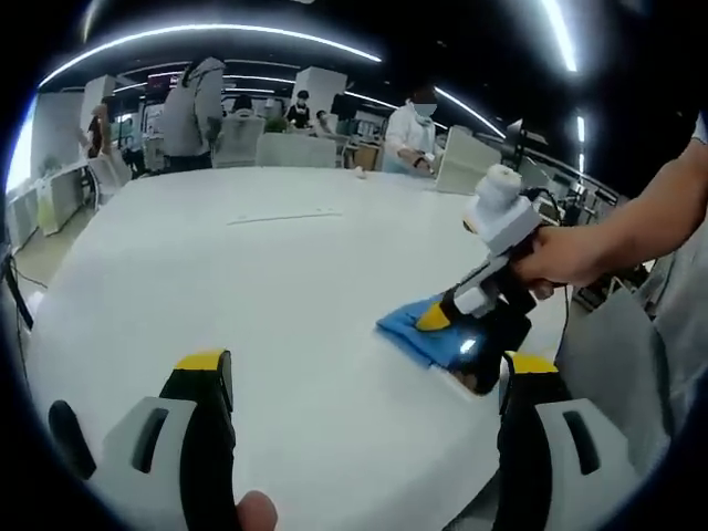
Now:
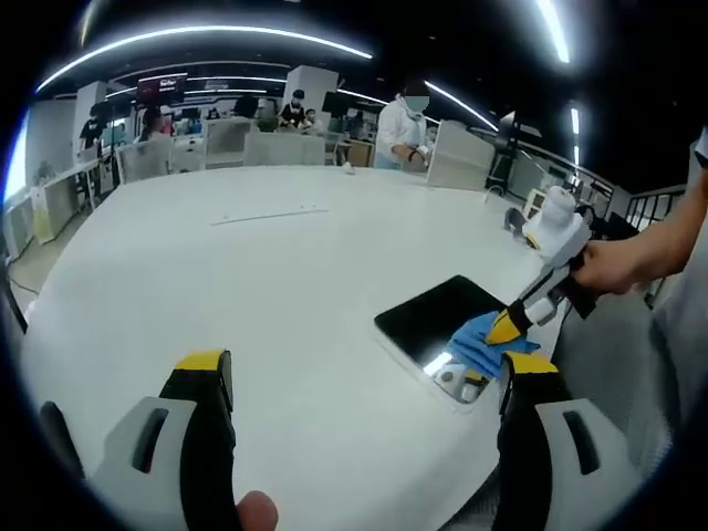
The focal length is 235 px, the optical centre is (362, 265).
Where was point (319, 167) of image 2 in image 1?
[329, 170]
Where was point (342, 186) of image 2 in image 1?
[353, 189]
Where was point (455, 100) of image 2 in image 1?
[462, 105]
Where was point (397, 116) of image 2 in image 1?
[406, 121]
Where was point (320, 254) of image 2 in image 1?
[333, 258]
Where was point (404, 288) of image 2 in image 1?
[415, 292]
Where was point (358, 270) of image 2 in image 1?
[371, 274]
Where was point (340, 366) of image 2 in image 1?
[356, 366]
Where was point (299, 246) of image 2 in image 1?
[312, 248]
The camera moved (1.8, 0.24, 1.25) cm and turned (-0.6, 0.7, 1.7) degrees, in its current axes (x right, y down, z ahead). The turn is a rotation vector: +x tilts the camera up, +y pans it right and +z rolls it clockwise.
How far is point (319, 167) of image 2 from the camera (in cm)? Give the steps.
Match in image 1: (329, 170)
Lens distortion: too large to triangulate
Depth ≈ 131.3 cm
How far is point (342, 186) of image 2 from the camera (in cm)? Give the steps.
Match in image 1: (353, 189)
Lens distortion: small
With the camera's turn undone = (353, 189) rotated by (0.6, -0.7, -1.7) degrees = (348, 187)
Disparity in x = 348 - 342 = 6 px, too small to triangulate
Depth ≈ 96.3 cm
